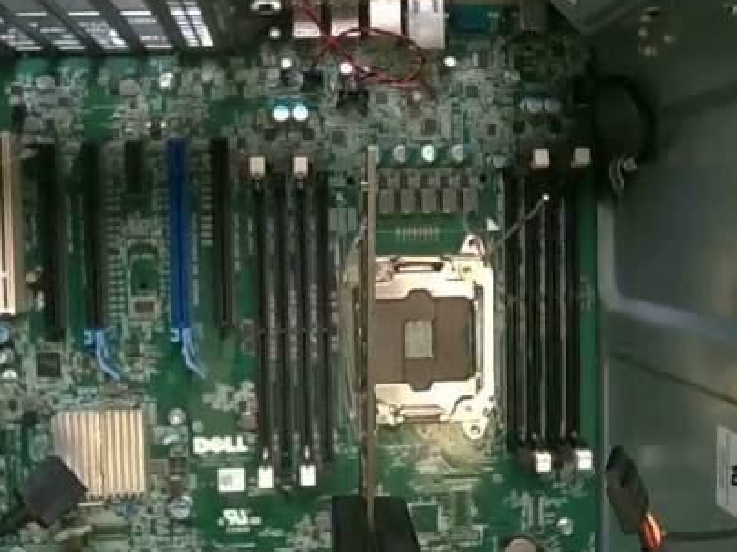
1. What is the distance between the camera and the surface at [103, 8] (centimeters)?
The depth is 27.0 centimeters.
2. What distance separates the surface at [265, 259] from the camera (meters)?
The surface at [265, 259] sits about 0.356 meters away.
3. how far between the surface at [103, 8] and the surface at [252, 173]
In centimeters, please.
Around 10.1 centimeters.
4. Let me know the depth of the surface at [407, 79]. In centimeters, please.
35.8 centimeters.
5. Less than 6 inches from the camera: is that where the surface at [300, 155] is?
no
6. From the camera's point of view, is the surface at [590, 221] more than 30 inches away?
no
